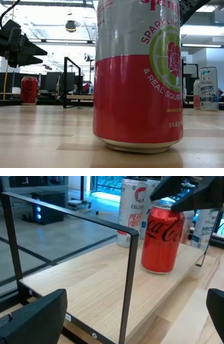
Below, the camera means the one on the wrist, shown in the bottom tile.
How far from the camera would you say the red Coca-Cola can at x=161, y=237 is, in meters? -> About 0.356 m.
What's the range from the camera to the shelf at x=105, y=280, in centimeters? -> About 36.0 cm.
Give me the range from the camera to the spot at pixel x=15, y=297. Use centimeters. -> About 33.7 cm.
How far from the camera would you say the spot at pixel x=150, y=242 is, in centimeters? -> About 37.4 cm.
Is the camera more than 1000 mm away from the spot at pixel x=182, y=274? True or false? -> False.
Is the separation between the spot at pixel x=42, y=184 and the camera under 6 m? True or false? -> True.
